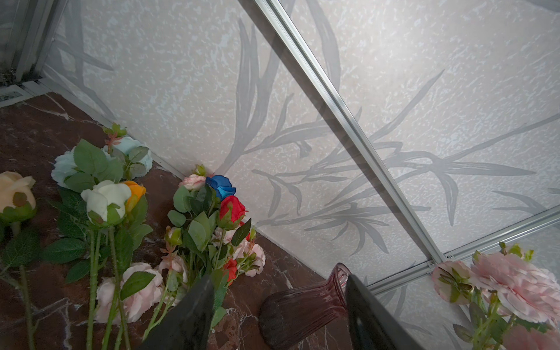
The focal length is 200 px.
* **the dark pink vase at (302, 309) vs point (327, 239) farther:** point (327, 239)
* **spatial distance the dark pink vase at (302, 309) to point (361, 127):** 40.2 centimetres
* **3D distance between point (272, 157) and point (327, 239):** 37.0 centimetres
* **d_depth(point (272, 157), point (143, 274)):** 25.9 centimetres
* **more remote of point (353, 283) and point (269, 327):** point (269, 327)
* **lens-to-point (361, 127) distance:** 47.6 centimetres
* **3D dist point (269, 327) to point (432, 195):** 57.9 centimetres
* **range to point (432, 195):** 60.1 centimetres
